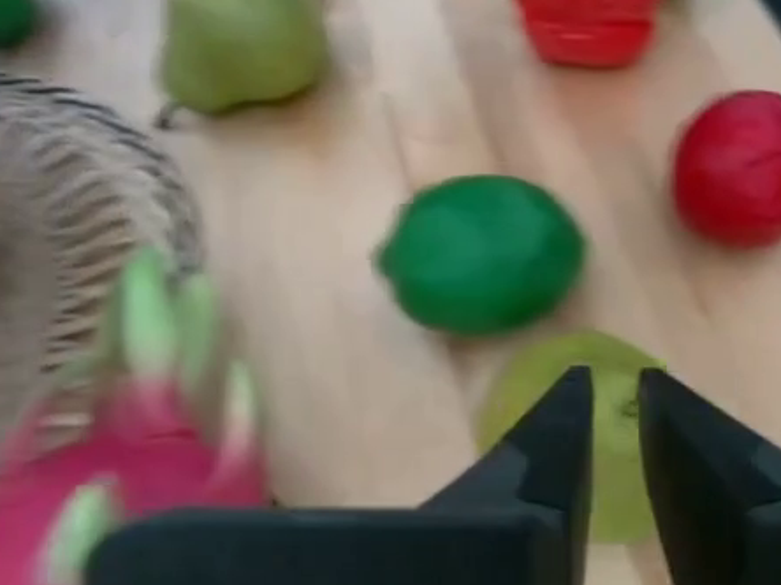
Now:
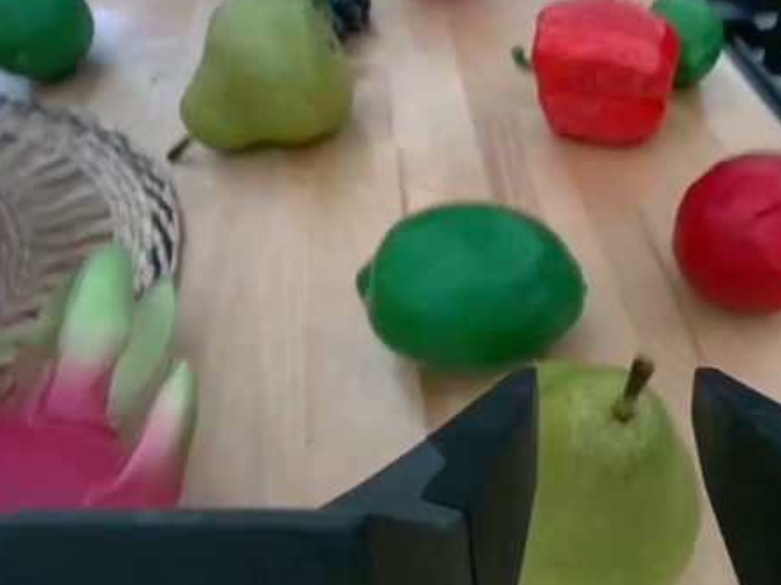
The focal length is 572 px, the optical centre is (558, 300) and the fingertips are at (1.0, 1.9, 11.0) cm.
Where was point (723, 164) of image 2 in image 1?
[715, 106]
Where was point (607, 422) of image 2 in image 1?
[623, 421]
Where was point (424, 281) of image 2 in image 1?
[444, 263]
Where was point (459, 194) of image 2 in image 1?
[455, 144]
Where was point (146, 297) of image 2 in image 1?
[183, 291]
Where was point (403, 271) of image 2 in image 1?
[423, 253]
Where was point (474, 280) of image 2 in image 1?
[488, 258]
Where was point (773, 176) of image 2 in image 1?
[763, 122]
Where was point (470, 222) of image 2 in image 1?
[478, 196]
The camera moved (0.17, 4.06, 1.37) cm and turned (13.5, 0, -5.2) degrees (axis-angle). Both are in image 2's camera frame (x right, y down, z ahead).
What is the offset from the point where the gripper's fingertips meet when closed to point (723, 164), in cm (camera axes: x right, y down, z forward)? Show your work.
In image 1: (715, 106)
Lens distortion: small
Corrected for the turn = (715, 106) rotated by (-13.5, 0, 5.2) degrees = (718, 261)
Shift in y = 261 - 164 = 97 px
Pixels from centre = 261 - 300 = -39 px
Depth = (focal length * move down - pixels from centre * move ahead) / shift = (572 * 4.06 - (-39) * 1.37) / 97 = (2322.32 - (-53.43)) / 97 = 2375.75 / 97 = 24.5 cm
Right of the camera = (x - centre x) * depth / focal length = (723 - 558) * 24.5 / 572 = 7.1 cm
Down from the camera = (y - centre y) * depth / focal length = (164 - 300) * 24.5 / 572 = -5.8 cm
From the fingertips = (right, down, depth) - fingertips = (7.1, -5.8, 24.5) - (1.0, 1.9, 11.0) = (6.1, -7.7, 13.5) cm
If I closed now, would that point be between the fingertips? no
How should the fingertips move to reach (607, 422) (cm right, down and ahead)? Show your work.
In image 1: (623, 421)
Lens distortion: small
Corrected for the turn = (623, 421) rotated by (-13.5, 0, 5.2) degrees = (610, 578)
Shift in y = 578 - 422 = 156 px
Pixels from centre = 578 - 300 = 278 px
Depth = (focal length * move down - pixels from centre * move ahead) / shift = (572 * 4.06 - 278 * 1.37) / 156 = (2322.32 - 380.86) / 156 = 1941.46 / 156 = 12.4 cm
Right of the camera = (x - centre x) * depth / focal length = (607 - 558) * 12.4 / 572 = 1.1 cm
Down from the camera = (y - centre y) * depth / focal length = (422 - 300) * 12.4 / 572 = 2.6 cm
From the fingertips = (right, down, depth) - fingertips = (1.1, 2.6, 12.4) - (1.0, 1.9, 11.0) = (0.1, 0.7, 1.4) cm
If I closed now, would that point be between the fingertips? maybe
